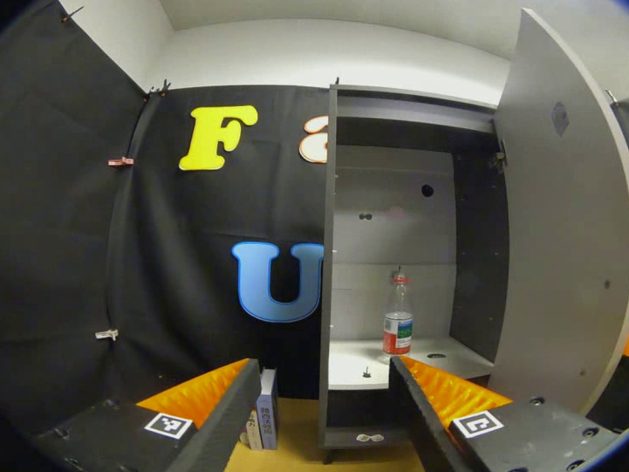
The estimated depth of the white shelf at 346,362 from the camera is 537 mm.
The point at 144,285 is at a depth of 822 mm.
The grey cabinet at 412,118 is at a depth of 479 mm.
The point at 169,88 appears at a camera distance of 930 mm.
From where the picture was taken, the point at 240,371 is about 131 mm away.
Looking through the camera, the point at 185,245 is about 861 mm away.
From the viewpoint of this photo, the point at 262,212 is 895 mm away.
